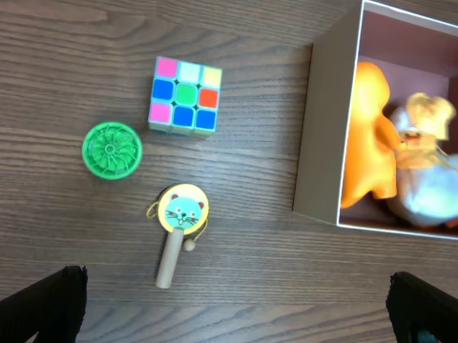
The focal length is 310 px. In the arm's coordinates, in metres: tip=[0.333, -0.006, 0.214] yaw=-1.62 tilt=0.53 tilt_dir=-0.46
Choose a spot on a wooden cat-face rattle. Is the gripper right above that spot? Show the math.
Wooden cat-face rattle: at (183, 208)
Spot straight below the gripper: (187, 212)
Error right in the picture: about -0.004 m
Error up in the picture: about 0.004 m
Picture right, in the arm's axes = (cos(yaw), sin(yaw)) = (cos(-1.62), sin(-1.62)) = (-0.049, -0.999)
Picture up, in the arm's axes = (-sin(yaw), cos(yaw)) = (0.999, -0.049)
Move = error right * picture right + error up * picture up = -0.004 * (-0.049, -0.999) + 0.004 * (0.999, -0.049) = (0.004, 0.004) m
Goal = tip + move = (0.333, -0.006) + (0.004, 0.004) = (0.337, -0.002) m
Distance to move = sqrt(0.004^2 + 0.004^2) = 0.006 m
Lined up (within 0.02 m)? 0.006 < 0.02, so yes
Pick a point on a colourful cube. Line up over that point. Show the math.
Colourful cube: at (185, 94)
Spot straight below the gripper: (187, 212)
Error right in the picture: about -0.007 m
Error up in the picture: about 0.102 m
Picture right, in the arm's axes = (cos(yaw), sin(yaw)) = (cos(-1.62), sin(-1.62)) = (-0.049, -0.999)
Picture up, in the arm's axes = (-sin(yaw), cos(yaw)) = (0.999, -0.049)
Move = error right * picture right + error up * picture up = -0.007 * (-0.049, -0.999) + 0.102 * (0.999, -0.049) = (0.102, 0.002) m
Goal = tip + move = (0.333, -0.006) + (0.102, 0.002) = (0.435, -0.004) m
Distance to move = sqrt(0.102^2 + 0.002^2) = 0.102 m
Lined up to begin with (within 0.02 m)? 0.102 >= 0.02, so no
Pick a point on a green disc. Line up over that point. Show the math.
Green disc: at (111, 142)
Spot straight below the gripper: (187, 212)
Error right in the picture: about -0.069 m
Error up in the picture: about 0.064 m
Picture right, in the arm's axes = (cos(yaw), sin(yaw)) = (cos(-1.62), sin(-1.62)) = (-0.049, -0.999)
Picture up, in the arm's axes = (-sin(yaw), cos(yaw)) = (0.999, -0.049)
Move = error right * picture right + error up * picture up = -0.069 * (-0.049, -0.999) + 0.064 * (0.999, -0.049) = (0.067, 0.066) m
Goal = tip + move = (0.333, -0.006) + (0.067, 0.066) = (0.400, 0.060) m
Distance to move = sqrt(0.067^2 + 0.066^2) = 0.094 m
Lined up to begin with (within 0.02 m)? 0.094 >= 0.02, so no
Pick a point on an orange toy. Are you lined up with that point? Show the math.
Orange toy: at (374, 139)
Spot straight below the gripper: (187, 212)
Error right in the picture: about 0.166 m
Error up in the picture: about 0.070 m
Picture right, in the arm's axes = (cos(yaw), sin(yaw)) = (cos(-1.62), sin(-1.62)) = (-0.049, -0.999)
Picture up, in the arm's axes = (-sin(yaw), cos(yaw)) = (0.999, -0.049)
Move = error right * picture right + error up * picture up = 0.166 * (-0.049, -0.999) + 0.070 * (0.999, -0.049) = (0.062, -0.169) m
Goal = tip + move = (0.333, -0.006) + (0.062, -0.169) = (0.395, -0.175) m
Distance to move = sqrt(0.062^2 + (-0.169)^2) = 0.180 m
Lined up (within 0.02 m)? 0.180 >= 0.02, so no
